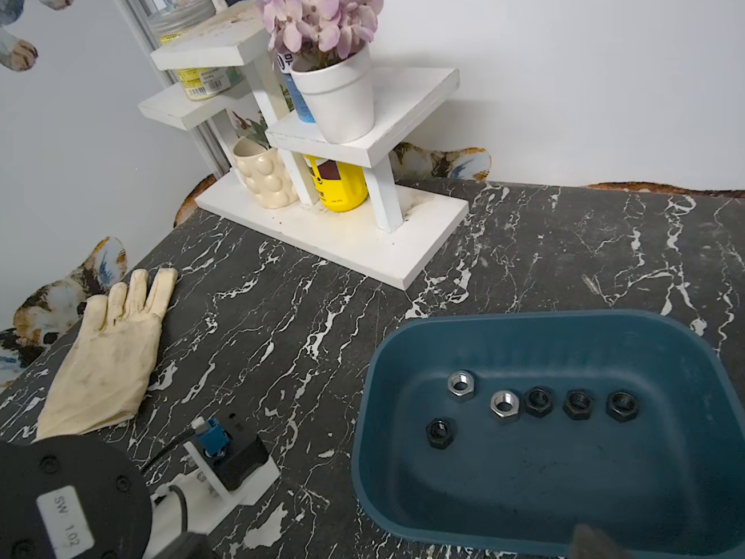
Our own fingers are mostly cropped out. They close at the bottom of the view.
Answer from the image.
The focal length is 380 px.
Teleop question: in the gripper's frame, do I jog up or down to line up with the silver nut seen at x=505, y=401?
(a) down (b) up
(a) down
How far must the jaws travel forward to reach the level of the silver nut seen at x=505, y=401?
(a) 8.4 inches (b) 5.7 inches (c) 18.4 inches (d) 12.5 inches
(a) 8.4 inches
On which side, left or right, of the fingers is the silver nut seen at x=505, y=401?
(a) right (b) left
(a) right
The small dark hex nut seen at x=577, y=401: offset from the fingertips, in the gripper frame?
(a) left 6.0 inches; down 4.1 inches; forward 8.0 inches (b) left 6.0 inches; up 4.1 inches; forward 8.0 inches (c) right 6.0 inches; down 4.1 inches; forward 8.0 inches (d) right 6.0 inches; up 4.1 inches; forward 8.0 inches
(c) right 6.0 inches; down 4.1 inches; forward 8.0 inches
